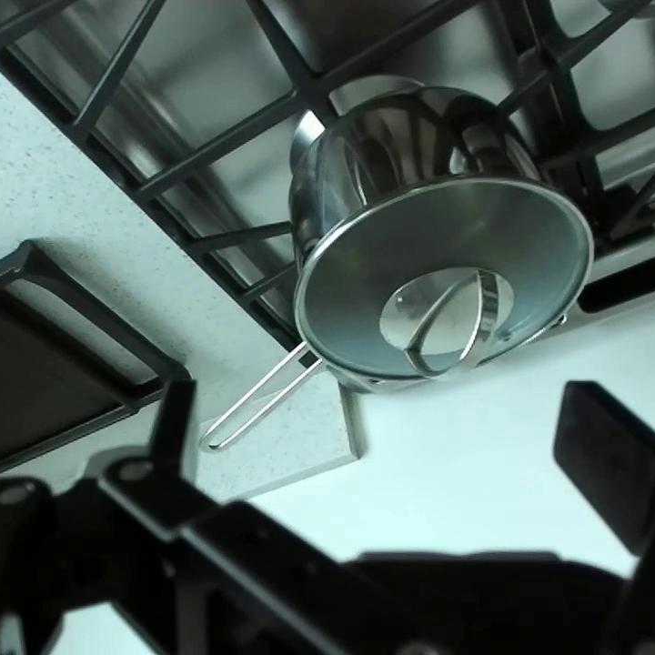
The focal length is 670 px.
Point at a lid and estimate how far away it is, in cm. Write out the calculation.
Position in the image: (443, 276)
Endpoints: (296, 318), (590, 235)
Size in the image = √((590 − 296)² + (318 − 235)²) = 305 px
Physical size ≈ 17.0 cm
Depth = focal length × physical size / size in the image = 670 × 17.0 / 305 = 37.3 cm
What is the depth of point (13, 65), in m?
0.39
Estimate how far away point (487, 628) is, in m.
0.08
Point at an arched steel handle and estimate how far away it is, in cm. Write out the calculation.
Position in the image: (479, 278)
Endpoints: (419, 373), (497, 288)
Size in the image = √((497 − 419)² + (373 − 288)²) = 115 px
Physical size ≈ 6.9 cm
Depth = focal length × physical size / size in the image = 670 × 6.9 / 115 = 40.2 cm
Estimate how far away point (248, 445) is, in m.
0.70
